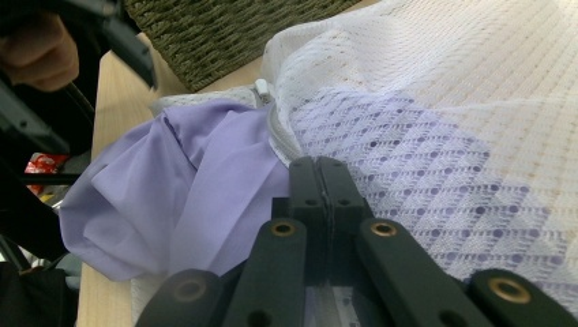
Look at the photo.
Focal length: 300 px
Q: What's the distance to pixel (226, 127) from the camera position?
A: 153 mm
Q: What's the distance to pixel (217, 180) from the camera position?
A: 127 mm
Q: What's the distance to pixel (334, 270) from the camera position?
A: 79 mm
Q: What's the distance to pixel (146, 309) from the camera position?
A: 51 mm
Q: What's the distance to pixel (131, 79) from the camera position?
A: 379 mm
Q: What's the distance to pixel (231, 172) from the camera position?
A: 127 mm
